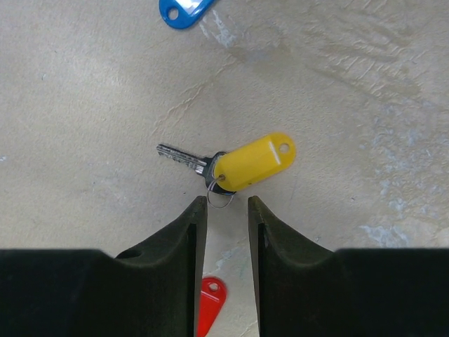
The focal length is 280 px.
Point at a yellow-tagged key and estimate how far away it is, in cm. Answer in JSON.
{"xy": [265, 157], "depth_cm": 15.7}
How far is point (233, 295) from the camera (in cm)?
18.2
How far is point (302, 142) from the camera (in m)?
0.159
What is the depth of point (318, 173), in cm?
16.2
